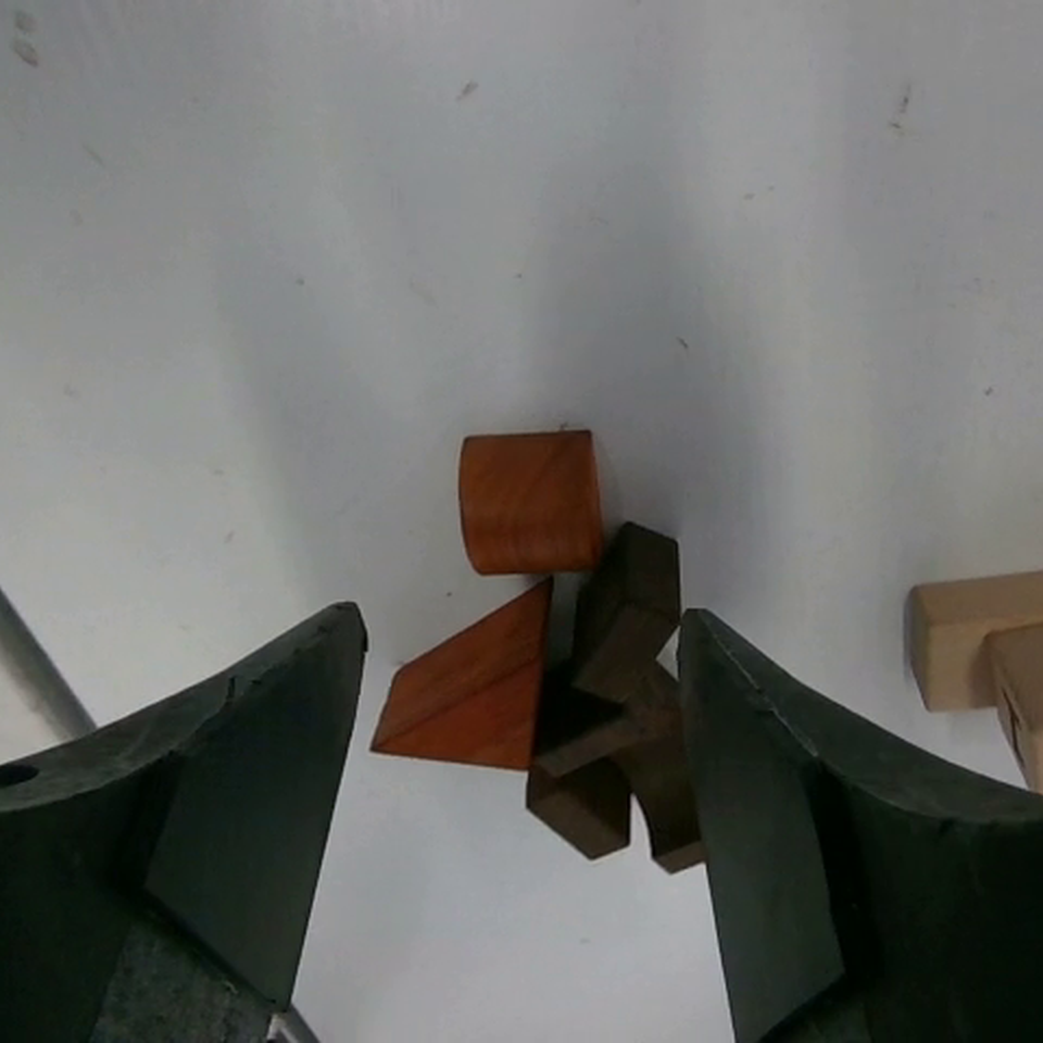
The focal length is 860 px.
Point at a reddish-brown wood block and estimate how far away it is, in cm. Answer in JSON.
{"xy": [526, 487], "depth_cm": 18.6}
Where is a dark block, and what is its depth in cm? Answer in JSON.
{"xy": [629, 602], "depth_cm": 18.6}
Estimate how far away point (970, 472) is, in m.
0.188
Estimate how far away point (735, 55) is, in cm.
14.6
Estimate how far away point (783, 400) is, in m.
0.183
